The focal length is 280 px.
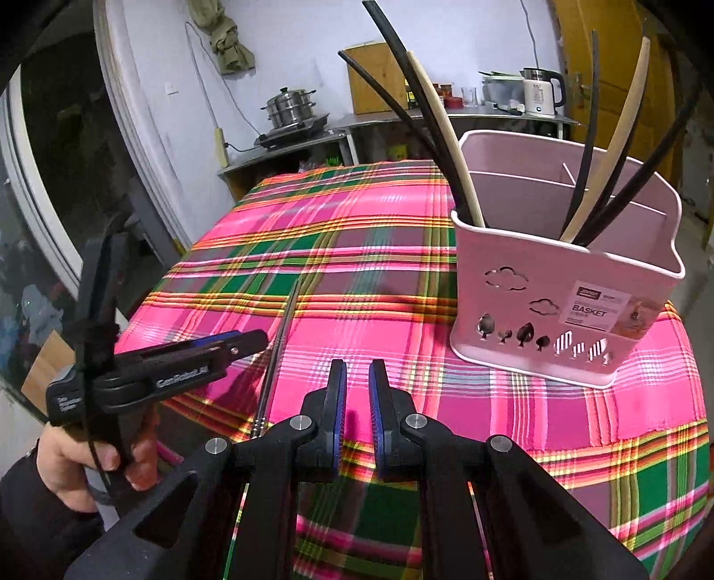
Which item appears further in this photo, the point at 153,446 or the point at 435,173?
the point at 435,173

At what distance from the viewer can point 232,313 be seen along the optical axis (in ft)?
0.950

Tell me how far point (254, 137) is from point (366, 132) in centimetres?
74.9

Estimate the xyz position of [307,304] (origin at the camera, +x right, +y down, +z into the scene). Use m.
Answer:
(-0.047, 0.005, 0.271)

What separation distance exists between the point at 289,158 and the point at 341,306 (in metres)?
1.341

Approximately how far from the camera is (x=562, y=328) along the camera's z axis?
5.08 inches

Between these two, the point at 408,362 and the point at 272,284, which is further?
the point at 272,284

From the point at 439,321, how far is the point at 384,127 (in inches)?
55.70

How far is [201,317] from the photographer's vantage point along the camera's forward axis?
301 mm

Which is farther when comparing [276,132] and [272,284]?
[276,132]

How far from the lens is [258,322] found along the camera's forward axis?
0.888 ft

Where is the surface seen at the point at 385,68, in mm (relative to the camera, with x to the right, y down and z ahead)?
(168, -1239, 1083)

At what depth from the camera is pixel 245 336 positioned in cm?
20.2

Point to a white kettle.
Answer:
(540, 90)

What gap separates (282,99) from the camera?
1.085 metres

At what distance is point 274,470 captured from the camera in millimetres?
58

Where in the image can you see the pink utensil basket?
[557, 311]

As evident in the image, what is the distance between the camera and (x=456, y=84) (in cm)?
108.5

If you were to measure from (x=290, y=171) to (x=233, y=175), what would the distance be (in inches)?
13.15
